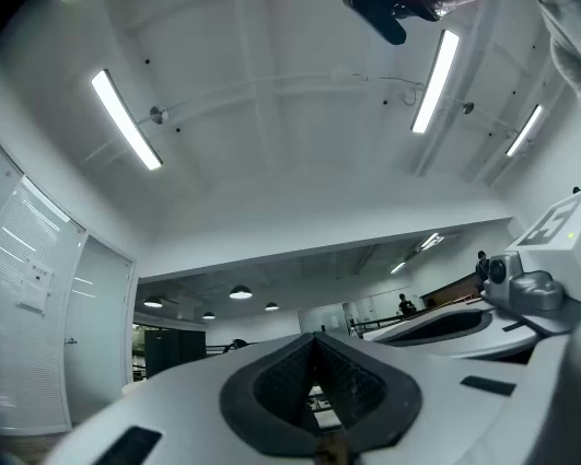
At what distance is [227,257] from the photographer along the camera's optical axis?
2221 mm

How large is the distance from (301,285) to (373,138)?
5575 millimetres

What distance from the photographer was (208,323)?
19.425ft

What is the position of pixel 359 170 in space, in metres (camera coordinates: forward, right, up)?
(2.887, 1.266, 1.199)

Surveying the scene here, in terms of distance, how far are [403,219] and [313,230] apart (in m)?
1.44

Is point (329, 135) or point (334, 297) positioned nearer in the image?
point (329, 135)

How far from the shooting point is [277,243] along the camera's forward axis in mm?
2252

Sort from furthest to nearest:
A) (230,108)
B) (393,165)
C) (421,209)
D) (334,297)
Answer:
(334,297) > (393,165) > (421,209) > (230,108)

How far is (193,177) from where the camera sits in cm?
262.6

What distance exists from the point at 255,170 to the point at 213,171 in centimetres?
72.2

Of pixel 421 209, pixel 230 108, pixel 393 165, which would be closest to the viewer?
pixel 230 108

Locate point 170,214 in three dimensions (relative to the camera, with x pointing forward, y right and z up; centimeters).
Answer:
(285.9, -228.4, 37.0)

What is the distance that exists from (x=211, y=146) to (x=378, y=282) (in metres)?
6.95

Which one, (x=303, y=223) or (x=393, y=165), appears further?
(x=393, y=165)

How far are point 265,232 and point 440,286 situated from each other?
20.499ft

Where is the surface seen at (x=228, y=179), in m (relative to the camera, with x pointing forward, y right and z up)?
(2.973, -1.149, 0.973)

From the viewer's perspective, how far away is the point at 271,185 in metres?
2.87

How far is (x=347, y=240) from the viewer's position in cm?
214.9

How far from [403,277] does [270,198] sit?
647.8 centimetres

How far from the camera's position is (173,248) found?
8.028 ft

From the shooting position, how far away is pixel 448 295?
3995 mm

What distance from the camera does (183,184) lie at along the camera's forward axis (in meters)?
2.69

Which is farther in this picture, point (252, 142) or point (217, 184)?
point (217, 184)
